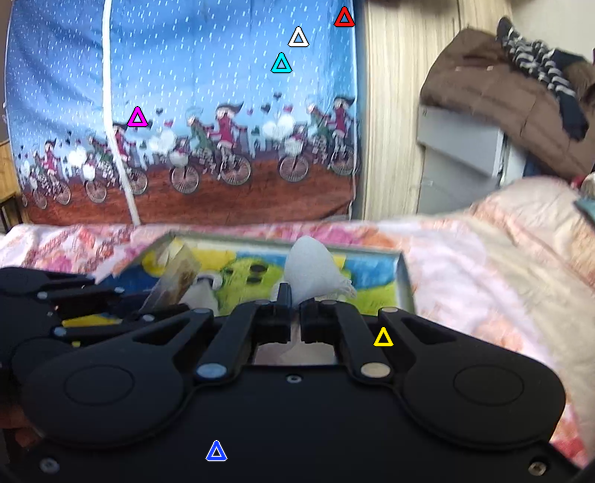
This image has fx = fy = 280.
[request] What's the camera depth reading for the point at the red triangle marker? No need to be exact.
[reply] Depth: 730 millimetres.
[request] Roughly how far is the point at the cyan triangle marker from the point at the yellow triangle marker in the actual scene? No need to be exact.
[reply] 880 millimetres or so.
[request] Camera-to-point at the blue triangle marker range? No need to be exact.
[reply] That's 35 millimetres.
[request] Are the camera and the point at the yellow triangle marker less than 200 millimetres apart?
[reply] yes
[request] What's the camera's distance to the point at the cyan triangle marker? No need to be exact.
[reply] The point at the cyan triangle marker sits about 750 millimetres away.
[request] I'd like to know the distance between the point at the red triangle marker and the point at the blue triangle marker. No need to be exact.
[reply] 1067 millimetres or so.
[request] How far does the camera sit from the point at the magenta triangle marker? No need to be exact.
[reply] Maybe 687 millimetres.
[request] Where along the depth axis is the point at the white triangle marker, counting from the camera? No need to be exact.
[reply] Its depth is about 728 millimetres.
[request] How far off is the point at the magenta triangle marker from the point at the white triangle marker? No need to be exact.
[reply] ~565 millimetres
